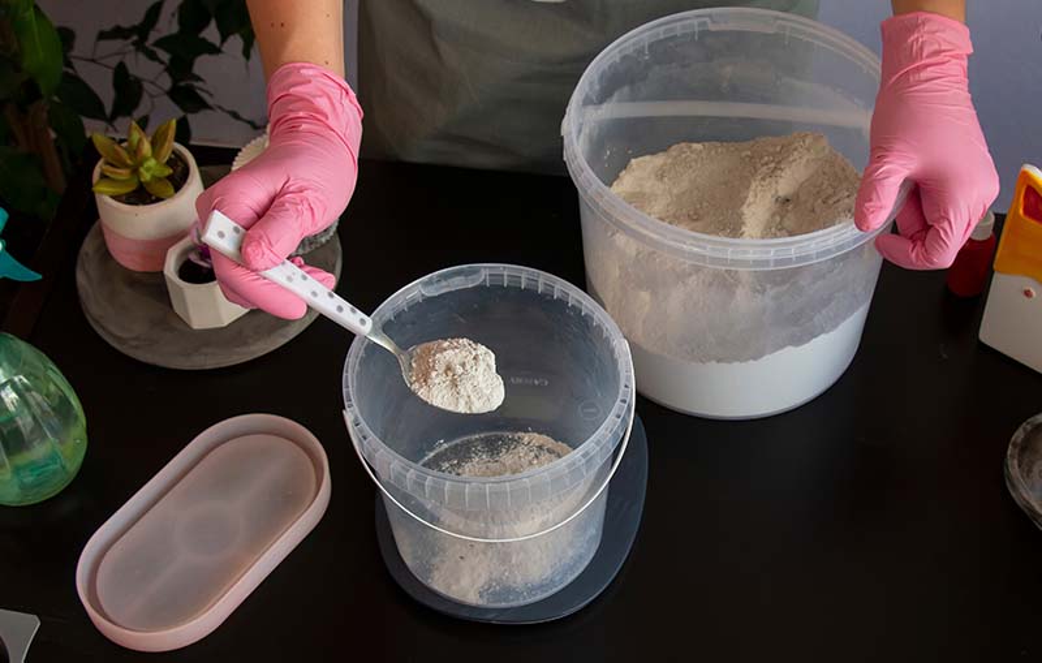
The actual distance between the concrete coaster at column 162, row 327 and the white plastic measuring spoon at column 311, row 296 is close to 22 centimetres.
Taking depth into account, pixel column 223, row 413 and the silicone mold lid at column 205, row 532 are 10 centimetres apart.
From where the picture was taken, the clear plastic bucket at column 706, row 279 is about 113 centimetres away.
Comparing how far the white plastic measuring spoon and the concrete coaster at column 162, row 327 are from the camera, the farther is the concrete coaster.
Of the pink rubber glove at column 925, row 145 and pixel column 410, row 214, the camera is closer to the pink rubber glove at column 925, row 145.
